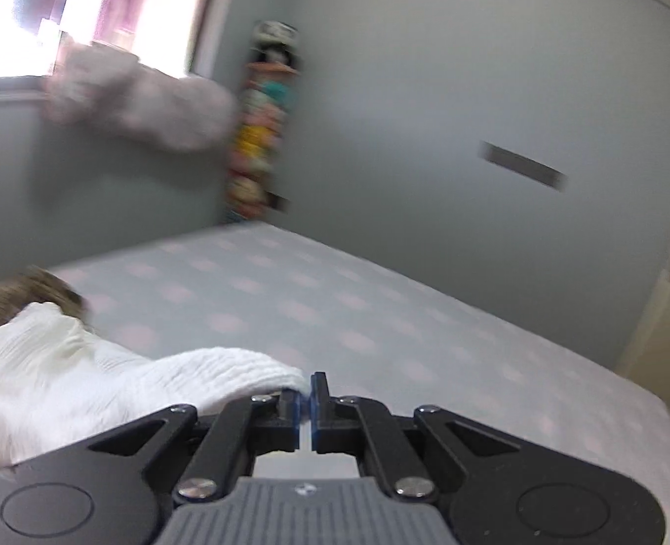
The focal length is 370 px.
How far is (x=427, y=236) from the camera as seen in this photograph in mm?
1844

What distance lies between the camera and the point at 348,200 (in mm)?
1997

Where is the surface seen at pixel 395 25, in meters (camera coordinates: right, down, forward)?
(0.340, -1.308, 1.618)

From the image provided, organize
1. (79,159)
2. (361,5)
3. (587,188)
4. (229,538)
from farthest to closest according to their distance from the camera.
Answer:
1. (361,5)
2. (587,188)
3. (79,159)
4. (229,538)

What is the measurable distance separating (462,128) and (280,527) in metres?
1.888

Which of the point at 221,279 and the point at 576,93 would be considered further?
the point at 576,93

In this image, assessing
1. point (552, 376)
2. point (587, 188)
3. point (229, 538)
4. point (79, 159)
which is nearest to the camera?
point (229, 538)

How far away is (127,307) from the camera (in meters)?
0.655

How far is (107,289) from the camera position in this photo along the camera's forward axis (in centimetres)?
69.1

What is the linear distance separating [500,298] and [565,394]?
98.9cm

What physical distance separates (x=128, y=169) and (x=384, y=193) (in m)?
1.283

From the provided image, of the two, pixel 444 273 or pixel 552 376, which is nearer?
pixel 552 376

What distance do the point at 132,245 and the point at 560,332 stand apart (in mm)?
2200

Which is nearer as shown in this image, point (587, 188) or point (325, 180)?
point (587, 188)

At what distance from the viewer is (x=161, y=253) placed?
0.921 meters

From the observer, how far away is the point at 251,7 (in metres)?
1.628

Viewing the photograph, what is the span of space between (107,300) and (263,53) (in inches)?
67.20

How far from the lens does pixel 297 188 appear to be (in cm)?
212.6

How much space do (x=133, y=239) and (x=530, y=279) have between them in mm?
1979

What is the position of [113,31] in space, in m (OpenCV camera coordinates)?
(-1.090, -1.250, 1.314)

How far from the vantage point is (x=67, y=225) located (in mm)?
1278

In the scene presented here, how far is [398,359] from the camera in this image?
75.2 centimetres

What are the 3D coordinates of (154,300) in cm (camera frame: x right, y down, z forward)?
(-37.7, 5.5, 70.6)
